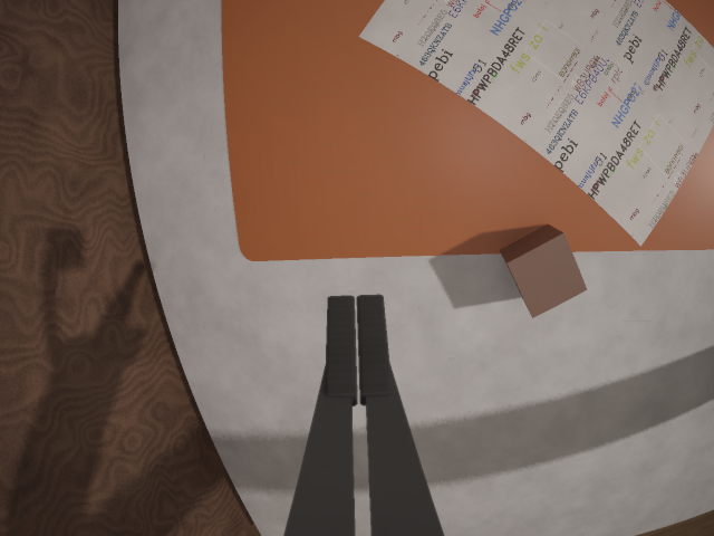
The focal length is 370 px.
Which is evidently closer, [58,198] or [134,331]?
[58,198]

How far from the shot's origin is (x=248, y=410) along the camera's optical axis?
0.397m

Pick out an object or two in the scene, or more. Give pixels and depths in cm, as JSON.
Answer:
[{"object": "cube", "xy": [543, 269], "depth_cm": 23.3}]

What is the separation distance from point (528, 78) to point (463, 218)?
127mm

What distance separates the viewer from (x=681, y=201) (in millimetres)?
227

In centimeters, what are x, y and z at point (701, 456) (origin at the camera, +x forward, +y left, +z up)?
(26.5, -42.0, -22.9)

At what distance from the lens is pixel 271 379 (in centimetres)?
37.4

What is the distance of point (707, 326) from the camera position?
0.241m

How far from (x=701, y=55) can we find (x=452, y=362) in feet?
1.237

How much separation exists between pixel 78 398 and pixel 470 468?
16.77 inches

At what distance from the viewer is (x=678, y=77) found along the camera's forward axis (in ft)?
0.655

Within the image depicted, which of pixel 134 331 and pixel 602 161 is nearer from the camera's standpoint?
pixel 602 161

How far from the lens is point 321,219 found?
1.033 feet

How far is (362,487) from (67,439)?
337 millimetres

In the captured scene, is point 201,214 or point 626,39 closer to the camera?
point 626,39

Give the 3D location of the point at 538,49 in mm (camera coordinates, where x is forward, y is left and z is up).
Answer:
(233, -144, 174)

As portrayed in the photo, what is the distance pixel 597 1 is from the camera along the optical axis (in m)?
0.204

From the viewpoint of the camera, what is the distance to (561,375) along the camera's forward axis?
0.293 metres
